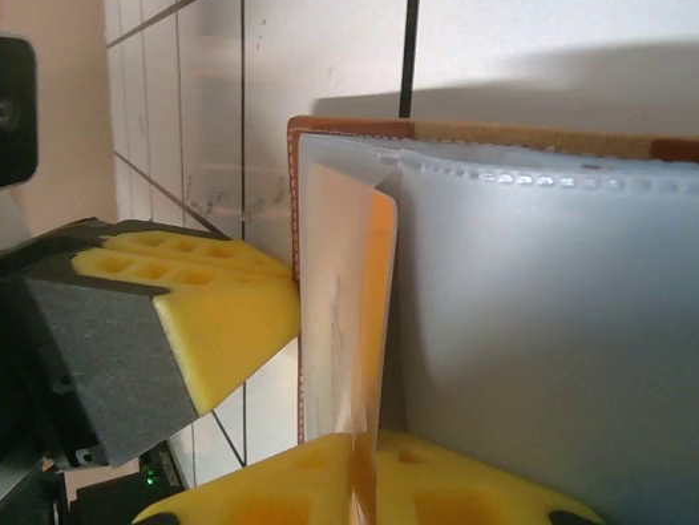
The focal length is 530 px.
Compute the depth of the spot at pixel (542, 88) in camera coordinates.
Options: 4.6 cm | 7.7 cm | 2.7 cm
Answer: 7.7 cm
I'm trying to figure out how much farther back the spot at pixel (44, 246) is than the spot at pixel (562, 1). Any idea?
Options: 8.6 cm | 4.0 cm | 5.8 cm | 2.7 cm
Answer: 8.6 cm
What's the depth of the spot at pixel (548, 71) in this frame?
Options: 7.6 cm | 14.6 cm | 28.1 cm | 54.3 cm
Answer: 7.6 cm
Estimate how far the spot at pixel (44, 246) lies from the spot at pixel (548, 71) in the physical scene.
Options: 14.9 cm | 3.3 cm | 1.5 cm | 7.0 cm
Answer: 14.9 cm
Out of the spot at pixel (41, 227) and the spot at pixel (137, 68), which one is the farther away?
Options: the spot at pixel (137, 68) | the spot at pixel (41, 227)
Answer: the spot at pixel (41, 227)
